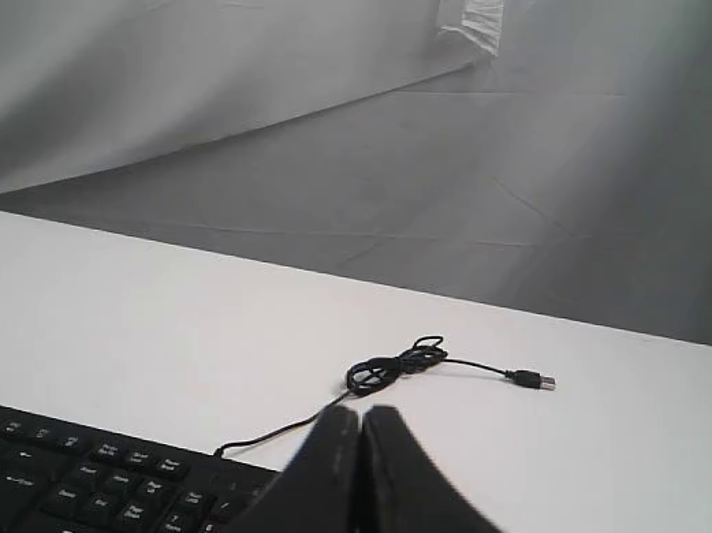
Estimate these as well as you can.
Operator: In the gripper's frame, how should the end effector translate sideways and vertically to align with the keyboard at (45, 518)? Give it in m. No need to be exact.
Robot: left by 0.15 meters, down by 0.15 meters
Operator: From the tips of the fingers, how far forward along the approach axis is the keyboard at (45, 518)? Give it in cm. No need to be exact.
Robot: 18 centimeters
